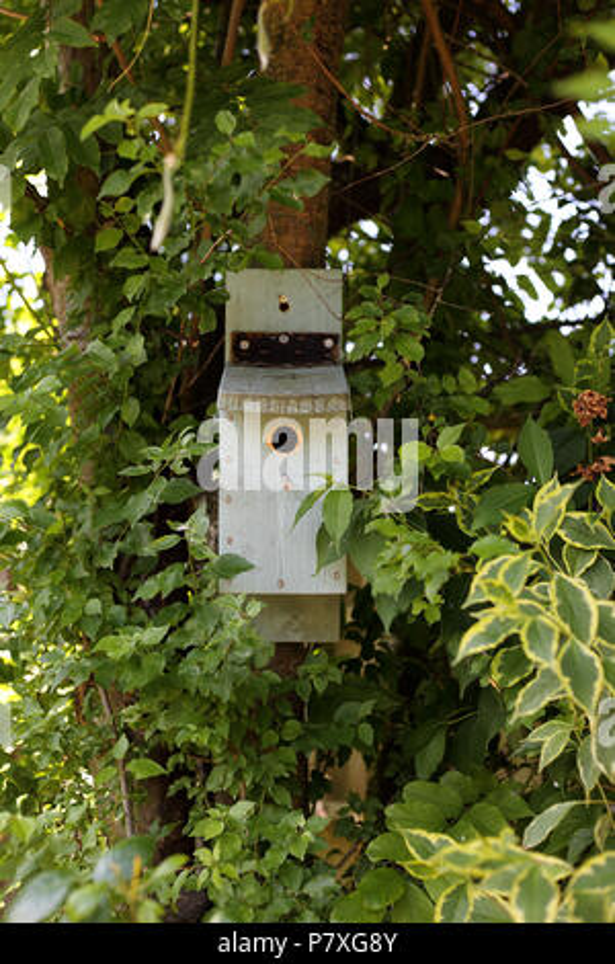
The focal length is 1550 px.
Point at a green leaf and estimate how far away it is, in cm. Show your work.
Pixel: (581, 673)
Opposite edges: (572, 638), (591, 712)
Span in the image = √((591 - 572)² + (712 - 638)²) = 76 px
Real span ≈ 7.2 cm
Depth = focal length · real span / span in the image = 1550 · 7.2 / 76 = 146.8 cm
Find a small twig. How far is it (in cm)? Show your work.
Pixel: (119, 768)
Opposite edges: (99, 684), (132, 835)
Span in the image = √((132 - 99)² + (835 - 684)²) = 155 px
Real span ≈ 19.0 cm
Depth = focal length · real span / span in the image = 1550 · 19.0 / 155 = 190.0 cm
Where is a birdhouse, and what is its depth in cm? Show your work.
Pixel: (283, 446)
Opposite edges: (279, 273), (283, 638)
Span in the image = √((283 - 279)² + (638 - 273)²) = 365 px
Real span ≈ 43.4 cm
Depth = focal length · real span / span in the image = 1550 · 43.4 / 365 = 184.3 cm
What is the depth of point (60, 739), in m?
1.907
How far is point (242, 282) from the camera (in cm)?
192.9
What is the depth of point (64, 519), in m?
1.974
